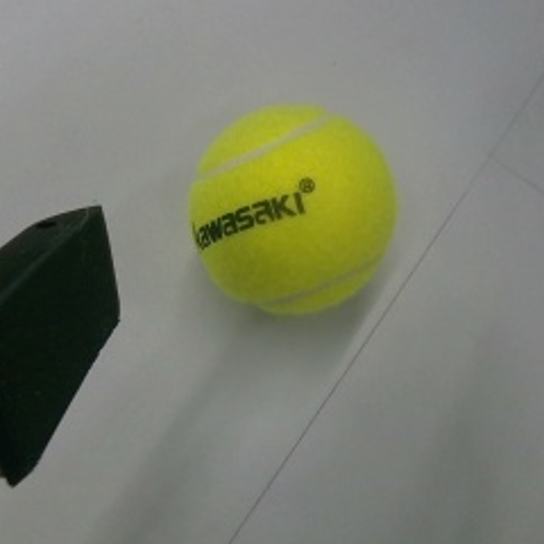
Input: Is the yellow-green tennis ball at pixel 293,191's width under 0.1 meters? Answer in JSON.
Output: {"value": true}
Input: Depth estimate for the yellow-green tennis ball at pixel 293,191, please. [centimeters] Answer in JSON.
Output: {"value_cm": 13.0}
